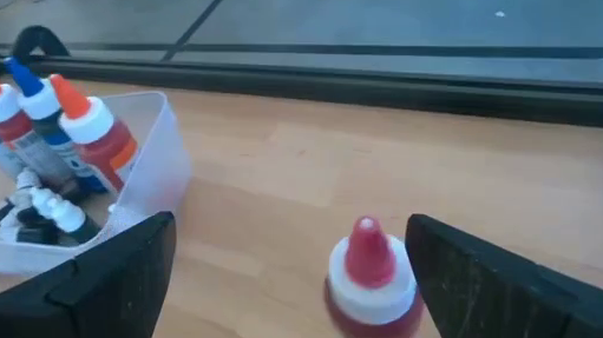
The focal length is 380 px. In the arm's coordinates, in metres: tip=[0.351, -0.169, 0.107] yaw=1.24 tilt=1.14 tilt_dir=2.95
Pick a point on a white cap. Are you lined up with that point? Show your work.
White cap: pixel (86, 127)
Spot straight below the gripper: (319, 295)
Offset right in the image ~ -0.120 m
Offset up in the image ~ 0.110 m
Image right, in the arm's axes = (cos(yaw), sin(yaw)) = (cos(1.24), sin(1.24)) = (0.325, 0.946)
Image up, in the arm's axes = (-sin(yaw), cos(yaw)) = (-0.946, 0.325)
Move = offset right * image right + offset up * image up = -0.120 * (0.325, 0.946) + 0.110 * (-0.946, 0.325) = (-0.143, -0.078) m
New position = tip + move = (0.351, -0.169) + (-0.143, -0.078) = (0.208, -0.247) m
Length of the move = sqrt((-0.143)**2 + (-0.078)**2) = 0.163 m
Lined up (within 0.02 m)? 0.163 >= 0.02, so no
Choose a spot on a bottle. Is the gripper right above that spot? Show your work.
Bottle: pixel (39, 103)
Spot straight below the gripper: (319, 295)
Offset right in the image ~ -0.169 m
Offset up in the image ~ 0.148 m
Image right, in the arm's axes = (cos(yaw), sin(yaw)) = (cos(1.24), sin(1.24)) = (0.325, 0.946)
Image up, in the arm's axes = (-sin(yaw), cos(yaw)) = (-0.946, 0.325)
Move = offset right * image right + offset up * image up = -0.169 * (0.325, 0.946) + 0.148 * (-0.946, 0.325) = (-0.195, -0.112) m
New position = tip + move = (0.351, -0.169) + (-0.195, -0.112) = (0.156, -0.281) m
Length of the move = sqrt((-0.195)**2 + (-0.112)**2) = 0.225 m
Lined up (within 0.02 m)? 0.225 >= 0.02, so no
